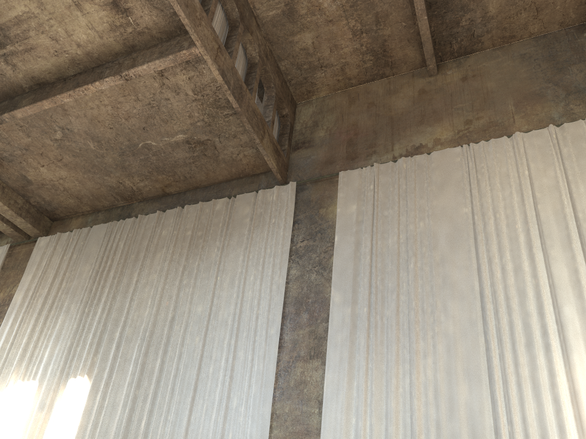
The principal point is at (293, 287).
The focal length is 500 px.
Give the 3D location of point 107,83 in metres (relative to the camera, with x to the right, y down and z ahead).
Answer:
(-3.45, -3.80, 9.37)

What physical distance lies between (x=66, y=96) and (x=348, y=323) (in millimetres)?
6938

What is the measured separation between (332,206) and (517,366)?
4.91 meters

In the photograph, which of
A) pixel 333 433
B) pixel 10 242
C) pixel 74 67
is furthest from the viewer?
pixel 10 242

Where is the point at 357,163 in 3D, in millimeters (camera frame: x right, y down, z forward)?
(1394, -2669, 10791)

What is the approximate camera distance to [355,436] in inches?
301

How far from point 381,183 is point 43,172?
8410 mm

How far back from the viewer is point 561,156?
8779mm

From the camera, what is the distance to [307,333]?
29.8 feet

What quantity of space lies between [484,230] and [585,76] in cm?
397

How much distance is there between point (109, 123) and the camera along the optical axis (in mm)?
10938

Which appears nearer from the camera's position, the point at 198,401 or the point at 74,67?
the point at 198,401

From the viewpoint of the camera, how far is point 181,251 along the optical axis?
11282mm

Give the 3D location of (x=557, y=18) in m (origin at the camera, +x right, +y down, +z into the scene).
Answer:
(5.41, -5.53, 10.31)

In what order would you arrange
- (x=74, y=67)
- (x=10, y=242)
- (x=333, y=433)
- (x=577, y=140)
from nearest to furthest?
(x=333, y=433) → (x=577, y=140) → (x=74, y=67) → (x=10, y=242)

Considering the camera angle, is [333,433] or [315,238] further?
[315,238]

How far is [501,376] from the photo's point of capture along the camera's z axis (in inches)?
287

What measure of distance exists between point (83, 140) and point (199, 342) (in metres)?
5.58

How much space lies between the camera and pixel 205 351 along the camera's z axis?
378 inches

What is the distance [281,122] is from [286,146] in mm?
880

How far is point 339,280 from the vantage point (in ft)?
30.2

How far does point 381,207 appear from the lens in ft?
31.8
